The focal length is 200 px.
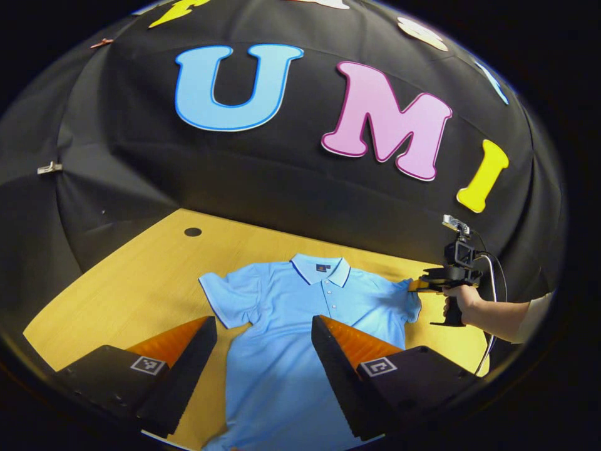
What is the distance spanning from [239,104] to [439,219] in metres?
0.688

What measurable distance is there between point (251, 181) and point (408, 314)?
0.565 metres

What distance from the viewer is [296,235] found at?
2.176 ft

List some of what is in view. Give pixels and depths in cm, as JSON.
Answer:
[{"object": "light blue polo shirt", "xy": [292, 326], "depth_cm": 31.1}, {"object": "wooden table", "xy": [136, 281], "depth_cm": 30.1}]

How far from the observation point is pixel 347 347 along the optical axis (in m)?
0.098

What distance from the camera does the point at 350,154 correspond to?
45.7cm

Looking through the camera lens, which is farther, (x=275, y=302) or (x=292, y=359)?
(x=275, y=302)

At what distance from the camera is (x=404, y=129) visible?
0.411 meters

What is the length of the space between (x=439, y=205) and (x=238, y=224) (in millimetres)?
662

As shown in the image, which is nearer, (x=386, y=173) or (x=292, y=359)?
(x=292, y=359)

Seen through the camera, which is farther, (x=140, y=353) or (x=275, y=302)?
(x=275, y=302)

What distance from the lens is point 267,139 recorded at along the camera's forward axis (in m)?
0.445

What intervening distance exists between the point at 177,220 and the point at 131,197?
0.683ft

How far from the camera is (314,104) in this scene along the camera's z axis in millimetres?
393

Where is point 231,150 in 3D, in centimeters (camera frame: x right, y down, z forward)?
(-17.0, -22.1, 46.3)

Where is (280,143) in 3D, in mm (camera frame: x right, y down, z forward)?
(-42, -223, 451)

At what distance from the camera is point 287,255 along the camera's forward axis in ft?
1.782

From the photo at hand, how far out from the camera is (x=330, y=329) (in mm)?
125
